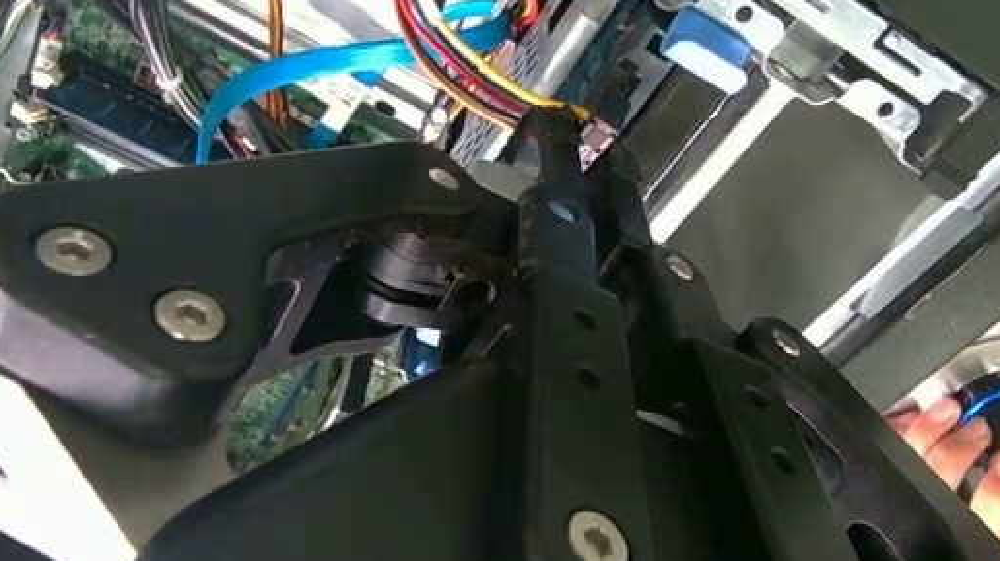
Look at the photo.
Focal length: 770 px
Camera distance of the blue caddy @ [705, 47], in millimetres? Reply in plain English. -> The z-distance from the camera to the blue caddy @ [705, 47] is 140 mm.
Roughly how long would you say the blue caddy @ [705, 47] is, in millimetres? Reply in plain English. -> The real-world length of the blue caddy @ [705, 47] comes to approximately 17 mm.
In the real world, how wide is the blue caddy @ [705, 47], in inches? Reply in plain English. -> The span of the blue caddy @ [705, 47] from edge to edge is 0.4 in.
